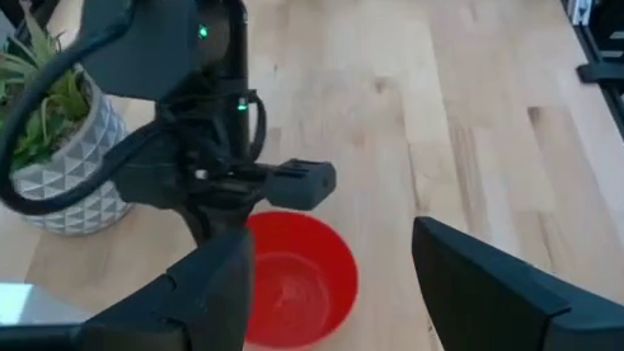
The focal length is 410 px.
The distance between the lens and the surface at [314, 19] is five hundred fifty-three millimetres.
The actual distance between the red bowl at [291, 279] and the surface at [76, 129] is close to two hundred twenty-two millimetres.
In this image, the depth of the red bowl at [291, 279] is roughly three hundred seventy-four millimetres.
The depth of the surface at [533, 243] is three hundred ninety-eight millimetres.
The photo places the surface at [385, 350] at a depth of three hundred fifty-one millimetres.
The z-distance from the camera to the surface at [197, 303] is sixty-four millimetres.
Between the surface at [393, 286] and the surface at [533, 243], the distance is one hundred forty-one millimetres.
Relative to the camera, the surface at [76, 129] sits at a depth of three hundred twenty-one millimetres.
